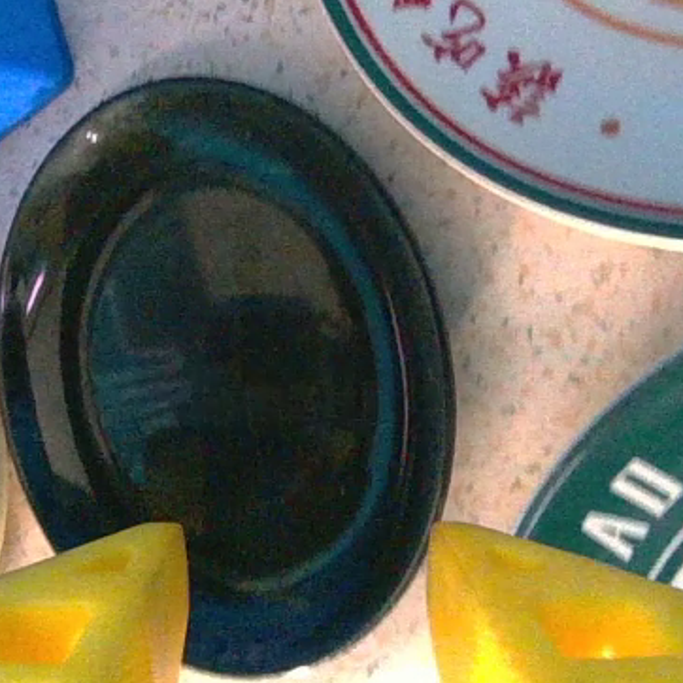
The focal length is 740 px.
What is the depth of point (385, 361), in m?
0.158
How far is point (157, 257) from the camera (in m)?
0.204
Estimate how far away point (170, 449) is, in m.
0.207
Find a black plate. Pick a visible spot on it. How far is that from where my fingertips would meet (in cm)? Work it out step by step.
Where the fingertips would meet: at (306, 561), depth ≈ 9.3 cm
Black plate: at (227, 374), depth ≈ 19.4 cm
Forward = object depth − fingertip depth = 19.4 − 9.3 = 10.1 cm
Right of the fingertips ≈ -1.9 cm
Down from the fingertips ≈ -1.2 cm
Straight-line distance = √(forward² + right² + down²) = √(10.1² + (-1.9)² + (-1.2)²) = 10.3 cm
